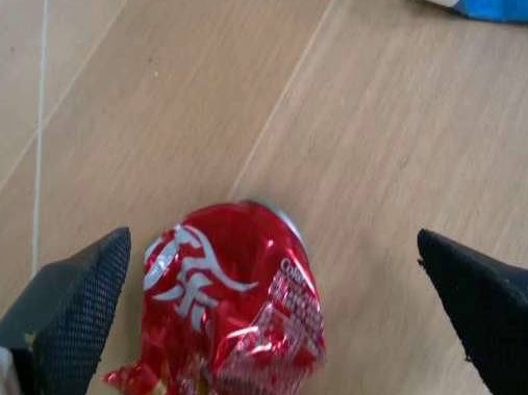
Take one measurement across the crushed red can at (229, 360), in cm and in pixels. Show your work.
True size: about 7.4 cm
Opposite edges: (141, 332), (300, 384)
Apparent size = sqrt((300 - 141)^2 + (384 - 332)^2) = 167 px
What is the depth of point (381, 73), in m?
0.205
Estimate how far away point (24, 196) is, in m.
0.235
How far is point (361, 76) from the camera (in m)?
0.207
